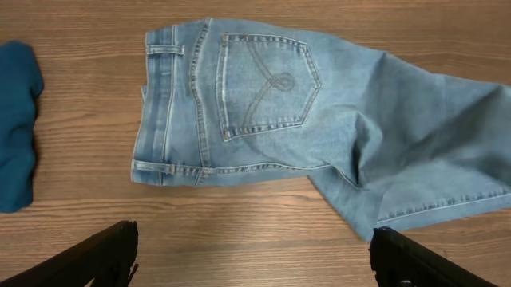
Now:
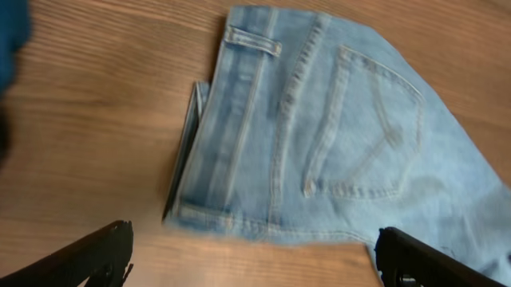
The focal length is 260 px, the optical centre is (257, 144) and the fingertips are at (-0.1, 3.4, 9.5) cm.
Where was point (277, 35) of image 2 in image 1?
[181, 41]
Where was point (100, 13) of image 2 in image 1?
[78, 63]
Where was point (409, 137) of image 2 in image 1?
[304, 79]
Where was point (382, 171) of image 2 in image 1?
[274, 108]
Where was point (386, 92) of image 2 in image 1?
[264, 52]
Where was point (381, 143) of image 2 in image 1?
[267, 89]
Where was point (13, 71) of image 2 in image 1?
[36, 109]
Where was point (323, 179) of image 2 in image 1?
[234, 126]
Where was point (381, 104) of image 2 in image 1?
[261, 61]
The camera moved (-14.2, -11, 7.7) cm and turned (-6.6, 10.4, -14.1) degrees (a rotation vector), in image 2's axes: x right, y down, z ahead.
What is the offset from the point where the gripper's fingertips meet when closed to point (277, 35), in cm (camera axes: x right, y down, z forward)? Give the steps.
In image 1: (181, 41)
Lens distortion: small
Without the rotation = (181, 41) rotated by (6.6, -10.4, 14.1) degrees = (156, -28)
Parallax in x = 156 - 277 = -121 px
Pixels from centre = 156 - 257 = -101 px
Depth = (focal length × move right - pixels from centre × move ahead) / parallax = (260 × (-14.2) - (-101) × 7.7) / (-121) = (-3692 - (-777.7)) / (-121) = -2914.3 / (-121) = 24.1 cm
Right of the camera = (x - centre x) × depth / focal length = (277 - 257) × 24.1 / 260 = 1.9 cm
Down from the camera = (y - centre y) × depth / focal length = (35 - 144) × 24.1 / 260 = -10.1 cm
From the fingertips = (right, down, depth) - fingertips = (1.9, -10.1, 24.1) - (-0.1, 3.4, 9.5) = (2.0, -13.5, 14.6) cm
Between the fingers? no
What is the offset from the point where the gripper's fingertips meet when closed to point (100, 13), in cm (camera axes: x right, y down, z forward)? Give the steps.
In image 1: (78, 63)
Lens distortion: small
Without the rotation = (78, 63) rotated by (6.6, -10.4, 14.1) degrees = (21, -45)
Parallax in x = 21 - 100 = -79 px
Pixels from centre = 21 - 257 = -236 px
Depth = (focal length × move right - pixels from centre × move ahead) / parallax = (260 × (-14.2) - (-236) × 7.7) / (-79) = (-3692 - (-1817.2)) / (-79) = -1874.8 / (-79) = 23.7 cm
Right of the camera ≈ -14.5 cm
Down from the camera ≈ -12.1 cm
From the fingertips = (right, down, depth) - fingertips = (-14.5, -12.1, 23.7) - (-0.1, 3.4, 9.5) = (-14.4, -15.5, 14.2) cm
Between the fingers? no
